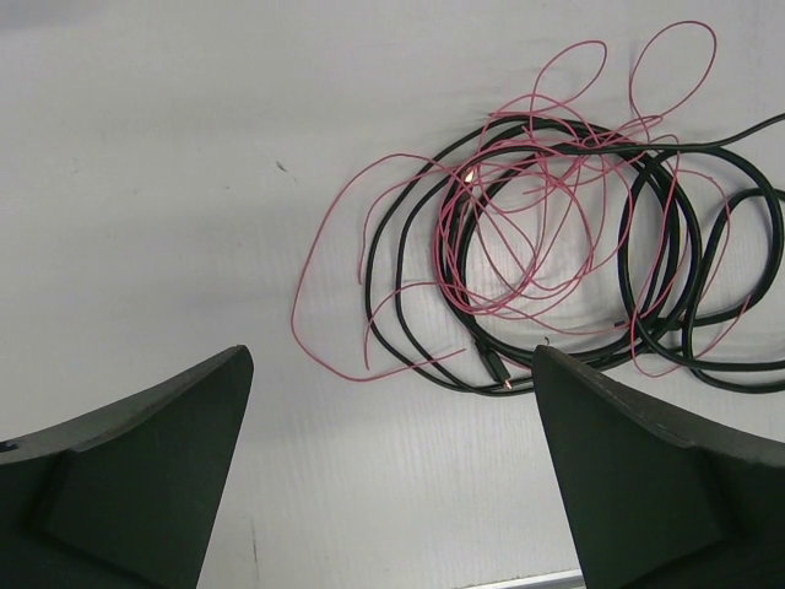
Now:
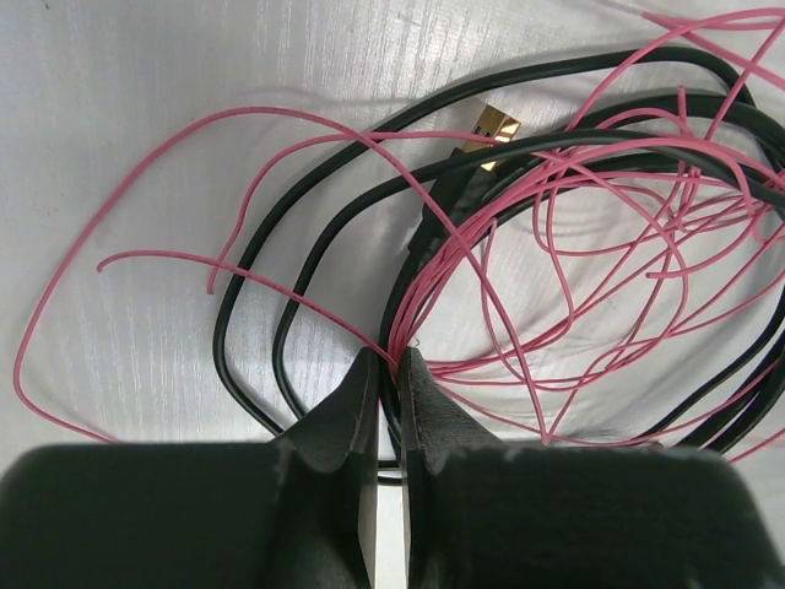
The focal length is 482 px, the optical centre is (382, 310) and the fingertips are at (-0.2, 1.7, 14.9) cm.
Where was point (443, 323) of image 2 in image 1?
[474, 270]
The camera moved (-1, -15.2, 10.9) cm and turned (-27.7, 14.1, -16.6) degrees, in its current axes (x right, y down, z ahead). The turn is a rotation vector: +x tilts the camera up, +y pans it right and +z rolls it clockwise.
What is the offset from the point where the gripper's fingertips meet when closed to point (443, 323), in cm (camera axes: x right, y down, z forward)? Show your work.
Match in image 1: (474, 270)
Lens distortion: small
Without the rotation = (474, 270) rotated by (27.7, -14.1, 16.6) degrees = (405, 26)
Shift in y = 26 - 323 = -297 px
Pixels from centre = 26 - 310 = -284 px
Depth = (focal length * move down - pixels from centre * move ahead) / shift = (482 * (-15.2) - (-284) * 10.9) / (-297) = (-7326.4 - (-3095.6)) / (-297) = -4230.8 / (-297) = 14.2 cm
Right of the camera = (x - centre x) * depth / focal length = (443 - 382) * 14.2 / 482 = 1.8 cm
Down from the camera = (y - centre y) * depth / focal length = (323 - 310) * 14.2 / 482 = 0.4 cm
From the fingertips = (right, down, depth) - fingertips = (1.8, 0.4, 14.2) - (-0.2, 1.7, 14.9) = (2.0, -1.3, -0.7) cm
Would the fingertips close on that exact spot? maybe
